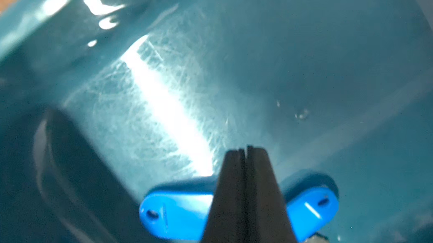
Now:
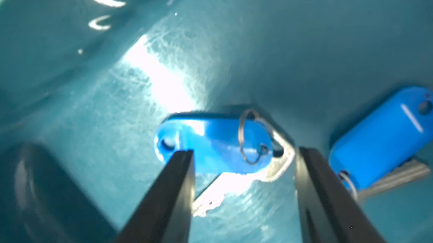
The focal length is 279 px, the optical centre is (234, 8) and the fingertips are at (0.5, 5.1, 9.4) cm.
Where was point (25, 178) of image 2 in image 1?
[45, 140]
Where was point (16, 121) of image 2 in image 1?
[43, 84]
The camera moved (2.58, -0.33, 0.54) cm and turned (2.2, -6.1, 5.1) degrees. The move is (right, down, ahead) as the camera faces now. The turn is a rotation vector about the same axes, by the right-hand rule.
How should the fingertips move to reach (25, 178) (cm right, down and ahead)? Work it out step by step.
Same point in image 1: (45, 140)
Lens distortion: small
Corrected for the turn = (45, 140) rotated by (-2.2, 6.1, -5.1) degrees = (94, 159)
Shift in x = 94 − 25 = 69 px
Pixels from centre = 94 − 234 = -140 px
Depth = (focal length × move right − pixels from centre × move ahead) / shift = (279 × 2.58 − (-140) × 0.54) / 69 = (719.82 − (-75.6)) / 69 = 795.42 / 69 = 11.5 cm
Right of the camera ≈ -8.7 cm
Down from the camera ≈ 6.6 cm
Offset = (right, down, depth) − fingertips = (-8.7, 6.6, 11.5) − (0.5, 5.1, 9.4) = (-9.2, 1.5, 2.1) cm
Between the fingers? no
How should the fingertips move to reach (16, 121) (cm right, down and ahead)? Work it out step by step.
Same point in image 1: (43, 84)
Lens distortion: small
Corrected for the turn = (43, 84) rotated by (-2.2, 6.1, -5.1) degrees = (89, 105)
Shift in x = 89 − 16 = 73 px
Pixels from centre = 89 − 234 = -145 px
Depth = (focal length × move right − pixels from centre × move ahead) / shift = (279 × 2.58 − (-145) × 0.54) / 73 = (719.82 − (-78.3)) / 73 = 798.12 / 73 = 10.9 cm
Right of the camera ≈ -8.6 cm
Down from the camera ≈ 4.1 cm
Offset = (right, down, depth) − fingertips = (-8.6, 4.1, 10.9) − (0.5, 5.1, 9.4) = (-9.1, -1.0, 1.5) cm
Between the fingers? no
